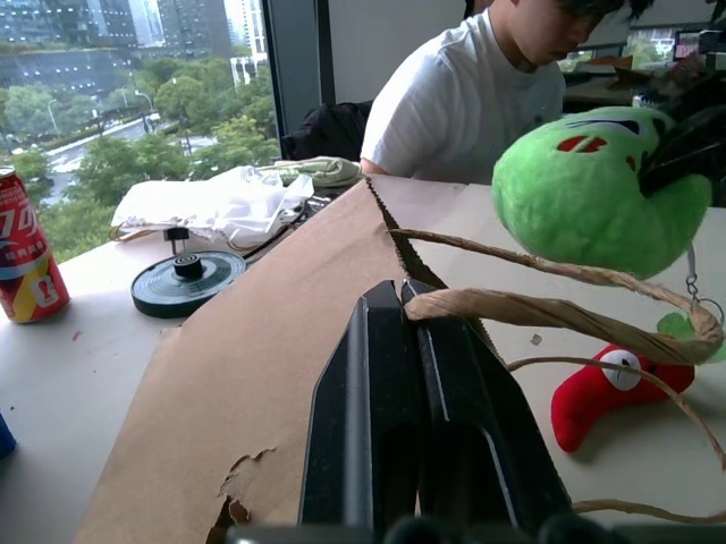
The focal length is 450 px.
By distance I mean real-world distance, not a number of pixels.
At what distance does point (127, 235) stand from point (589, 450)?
55.8 centimetres

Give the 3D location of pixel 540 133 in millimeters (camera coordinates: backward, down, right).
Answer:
(-207, -66, 83)

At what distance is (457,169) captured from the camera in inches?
33.68

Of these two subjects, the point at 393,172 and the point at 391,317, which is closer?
the point at 391,317

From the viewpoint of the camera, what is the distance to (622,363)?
0.907 feet

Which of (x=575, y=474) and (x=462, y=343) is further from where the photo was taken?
(x=575, y=474)

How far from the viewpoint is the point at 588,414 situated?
0.273 meters

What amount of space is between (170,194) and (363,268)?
53.3cm

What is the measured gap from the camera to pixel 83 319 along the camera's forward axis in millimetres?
428

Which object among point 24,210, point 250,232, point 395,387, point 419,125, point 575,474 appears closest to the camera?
point 395,387

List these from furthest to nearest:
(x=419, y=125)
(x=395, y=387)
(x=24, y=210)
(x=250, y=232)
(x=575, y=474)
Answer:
(x=419, y=125)
(x=250, y=232)
(x=24, y=210)
(x=575, y=474)
(x=395, y=387)

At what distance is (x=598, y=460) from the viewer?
0.258m

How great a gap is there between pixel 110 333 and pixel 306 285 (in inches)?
12.98

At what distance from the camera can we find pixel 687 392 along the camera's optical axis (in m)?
0.297

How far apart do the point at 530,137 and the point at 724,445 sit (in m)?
0.219

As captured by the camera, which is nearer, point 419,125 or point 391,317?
point 391,317

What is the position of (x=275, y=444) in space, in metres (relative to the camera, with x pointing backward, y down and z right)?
(-0.107, 0.041, -0.021)

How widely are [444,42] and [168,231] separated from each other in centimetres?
60.4

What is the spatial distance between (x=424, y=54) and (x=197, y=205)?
0.518m

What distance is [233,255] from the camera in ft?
1.640

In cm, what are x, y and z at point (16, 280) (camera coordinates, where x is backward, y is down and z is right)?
(-40.3, 0.5, -31.6)

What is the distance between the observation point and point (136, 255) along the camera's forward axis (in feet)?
1.748

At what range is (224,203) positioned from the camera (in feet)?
1.873
